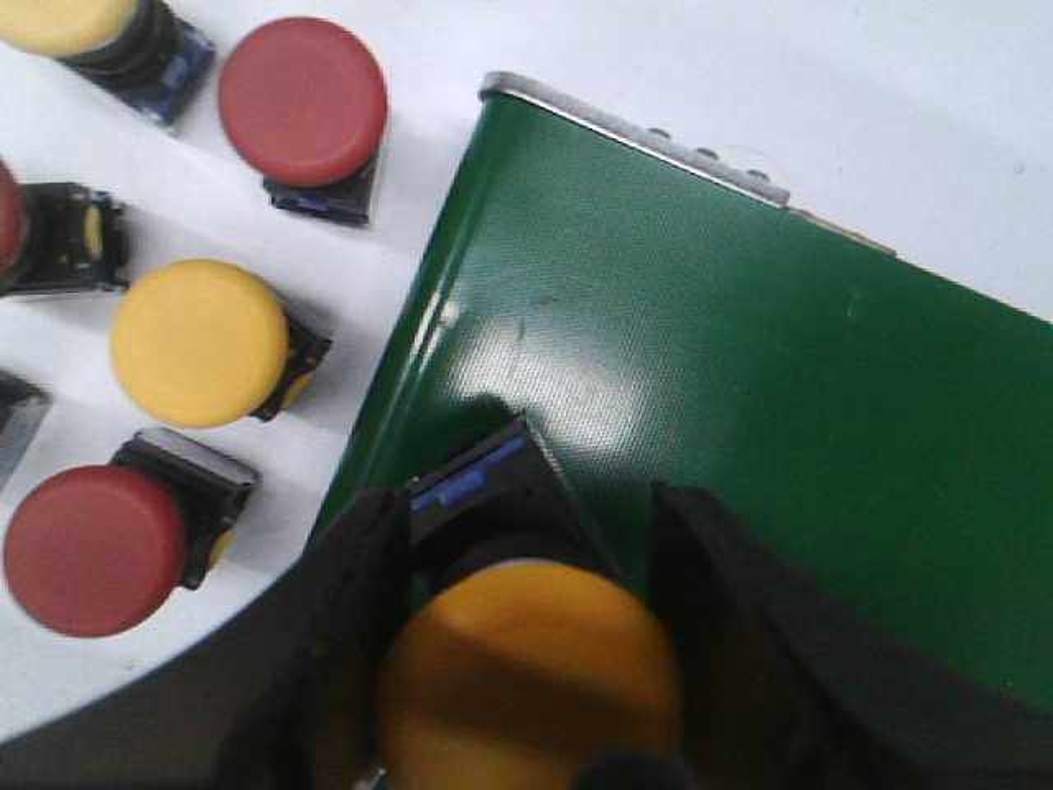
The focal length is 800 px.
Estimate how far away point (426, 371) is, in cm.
19.4
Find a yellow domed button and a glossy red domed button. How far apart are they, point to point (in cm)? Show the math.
Yellow domed button: at (199, 338), depth ≈ 18.2 cm
Glossy red domed button: at (96, 539), depth ≈ 18.0 cm
Gap across the image ≈ 5.0 cm
Depth gap = 18.2 - 18.0 = 0.2 cm
Total distance = sqrt(gap across the image^2 + depth gap^2) = sqrt(5.0^2 + 0.2^2) = 5.0 cm
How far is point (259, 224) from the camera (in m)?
0.255
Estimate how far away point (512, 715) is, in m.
0.092
